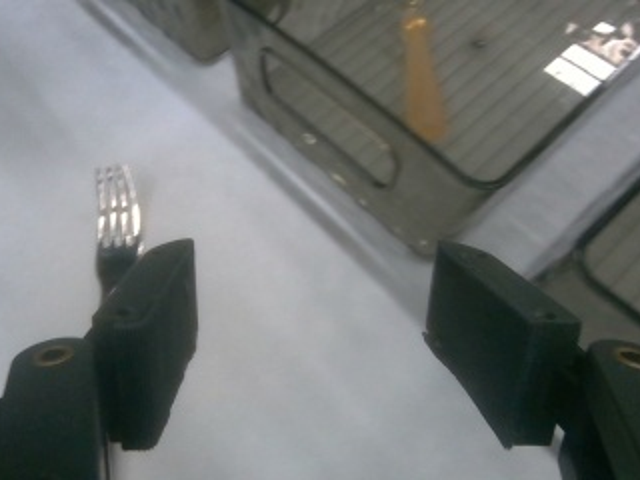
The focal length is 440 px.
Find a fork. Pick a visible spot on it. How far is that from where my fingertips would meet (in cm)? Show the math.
Where the fingertips would meet: at (307, 265), depth ≈ 11.2 cm
Fork: at (119, 221), depth ≈ 23.6 cm
Ahead = object depth - fingertip depth = 23.6 - 11.2 = 12.4 cm
Right of the fingertips ≈ -9.3 cm
Down from the fingertips ≈ -1.7 cm
Straight-line distance = sqrt(ahead^2 + right^2 + down^2) = sqrt(12.4^2 + (-9.3)^2 + (-1.7)^2) = 15.6 cm
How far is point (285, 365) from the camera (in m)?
0.199
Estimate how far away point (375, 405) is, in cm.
19.0
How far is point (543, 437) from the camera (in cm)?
7.2
